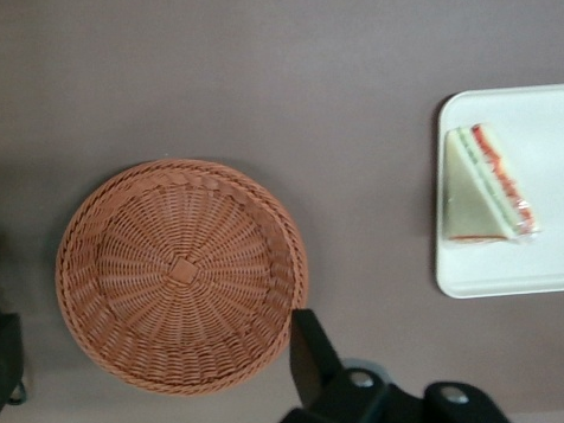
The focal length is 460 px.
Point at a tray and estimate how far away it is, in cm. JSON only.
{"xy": [545, 269], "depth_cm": 59.1}
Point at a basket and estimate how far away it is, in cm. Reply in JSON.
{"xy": [181, 271], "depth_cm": 57.5}
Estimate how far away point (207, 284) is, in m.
0.58
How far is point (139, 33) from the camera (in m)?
0.53
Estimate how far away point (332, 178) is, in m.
0.57
